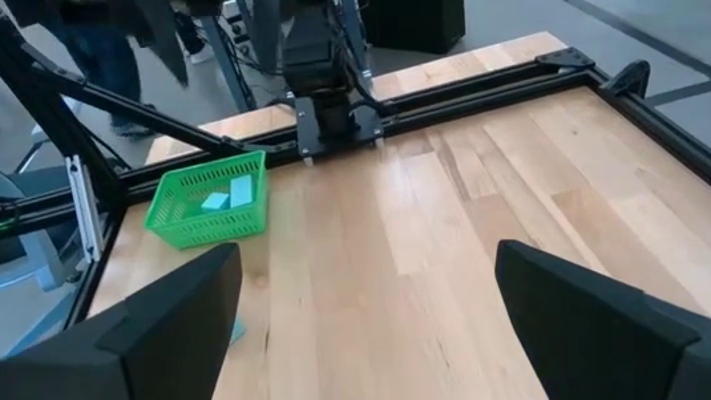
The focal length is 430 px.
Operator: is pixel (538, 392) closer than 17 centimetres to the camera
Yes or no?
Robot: No.
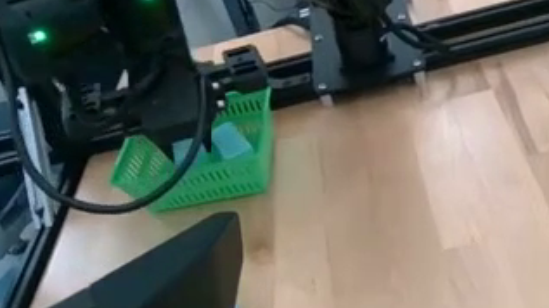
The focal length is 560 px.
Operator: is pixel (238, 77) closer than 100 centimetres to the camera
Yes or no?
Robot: Yes.
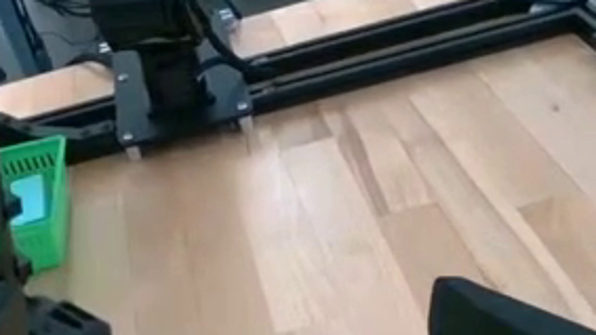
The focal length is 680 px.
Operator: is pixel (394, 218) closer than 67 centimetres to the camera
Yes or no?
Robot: Yes.
